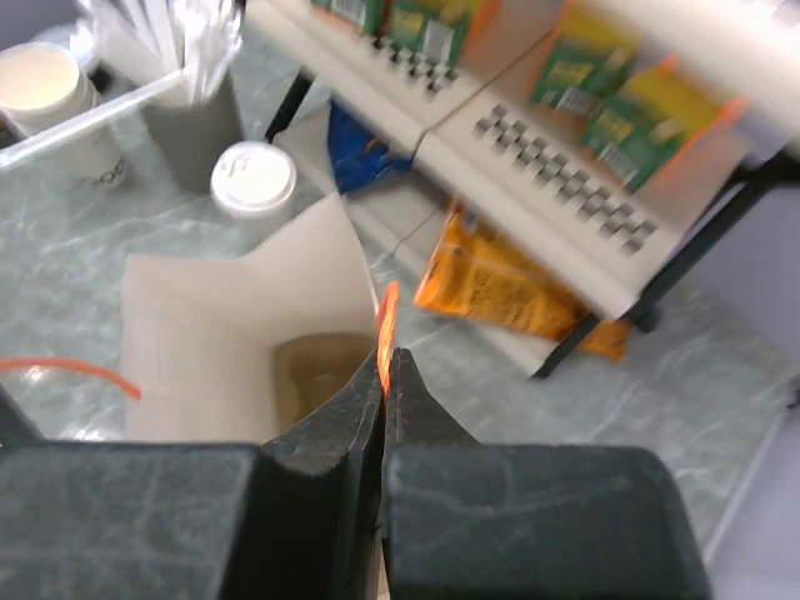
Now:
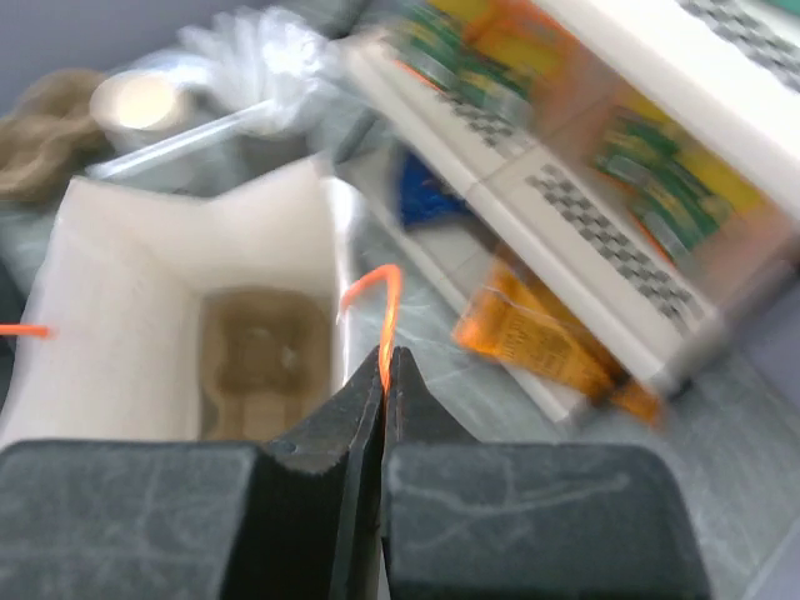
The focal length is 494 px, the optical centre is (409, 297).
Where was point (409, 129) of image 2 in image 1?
[344, 87]
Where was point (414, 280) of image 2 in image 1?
[370, 248]
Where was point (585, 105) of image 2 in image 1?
[528, 41]
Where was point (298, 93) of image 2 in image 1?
[221, 55]
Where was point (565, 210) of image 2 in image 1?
[521, 152]
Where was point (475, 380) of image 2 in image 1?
[445, 343]
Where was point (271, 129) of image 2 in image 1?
[192, 98]
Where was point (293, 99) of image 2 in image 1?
[216, 62]
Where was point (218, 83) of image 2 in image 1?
[123, 49]
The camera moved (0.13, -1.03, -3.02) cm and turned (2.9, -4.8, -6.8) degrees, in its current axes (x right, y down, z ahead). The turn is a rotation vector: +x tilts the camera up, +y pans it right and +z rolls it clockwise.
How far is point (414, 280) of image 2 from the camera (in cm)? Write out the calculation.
Same point in image 1: (370, 248)
Lens distortion: small
With the camera's turn undone = (370, 248) rotated by (-2.9, 4.8, 6.8) degrees = (416, 271)
Parallax in y = 271 - 280 = -9 px, too small to triangulate
Depth by eye: about 67.5 cm
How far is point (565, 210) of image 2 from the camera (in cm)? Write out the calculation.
Same point in image 1: (521, 152)
Lens distortion: small
With the camera's turn undone = (521, 152) rotated by (-2.9, 4.8, 6.8) degrees = (579, 192)
Parallax in y = 192 - 210 = -18 px
Pixels from centre = 192 - 297 = -105 px
Depth = (focal length * move down - pixels from centre * move ahead) / parallax = (494 * (-1.03) - (-105) * (-3.02)) / (-18) = (-508.82 - 317.1) / (-18) = -825.92 / (-18) = 45.9 cm
